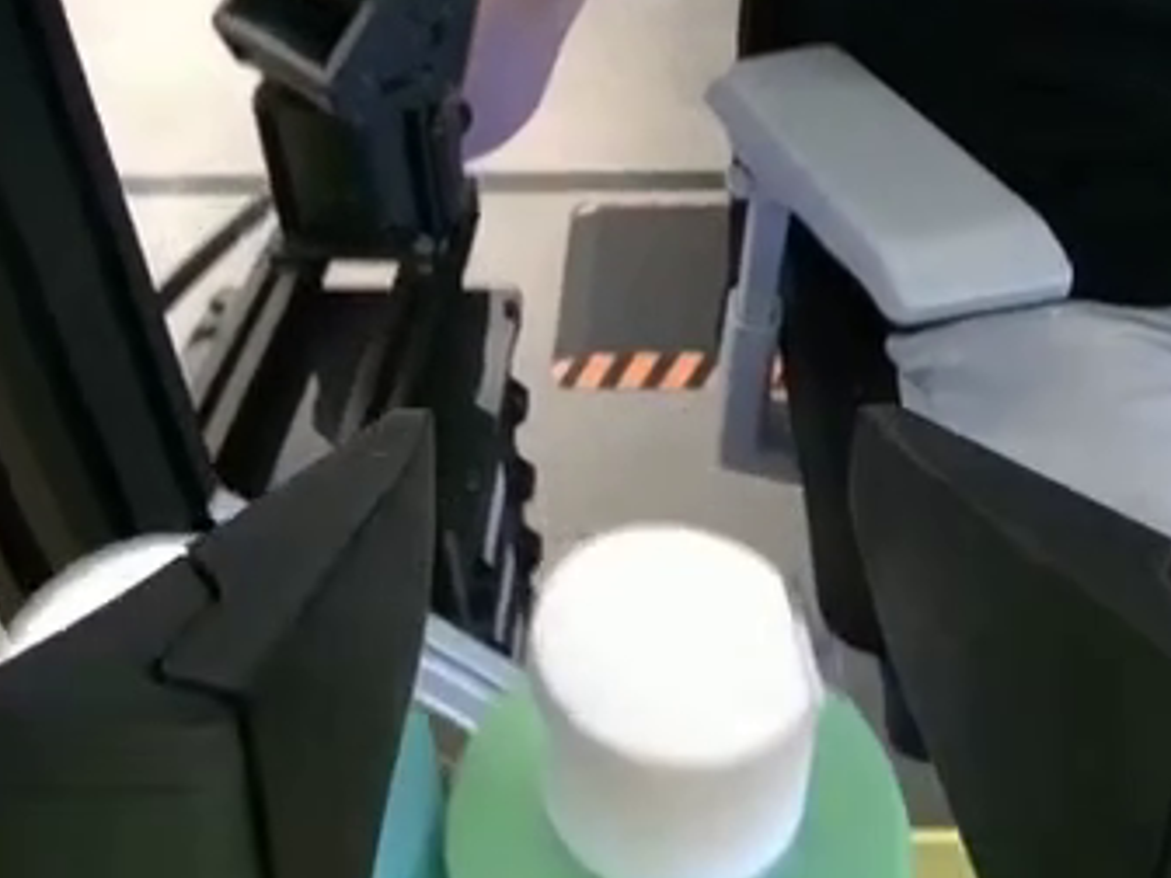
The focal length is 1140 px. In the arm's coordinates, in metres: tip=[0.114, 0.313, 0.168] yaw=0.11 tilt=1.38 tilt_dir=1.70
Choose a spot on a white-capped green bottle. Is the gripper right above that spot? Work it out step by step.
White-capped green bottle: at (674, 736)
Where the gripper would land: (677, 547)
Error right in the picture: about -0.001 m
Error up in the picture: about -0.020 m
Picture right, in the arm's axes = (cos(yaw), sin(yaw)) = (cos(0.11), sin(0.11)) = (0.994, 0.110)
Picture up, in the arm's axes = (-sin(yaw), cos(yaw)) = (-0.110, 0.994)
Move = error right * picture right + error up * picture up = -0.001 * (0.994, 0.110) + (-0.020) * (-0.110, 0.994) = (0.001, -0.020) m
Target = tip + move = (0.114, 0.313) + (0.001, -0.020) = (0.115, 0.293) m
Distance to move = sqrt(0.001^2 + (-0.020)^2) = 0.02002 m
Lined up (within 0.02 m)? 0.02002 >= 0.02, so no
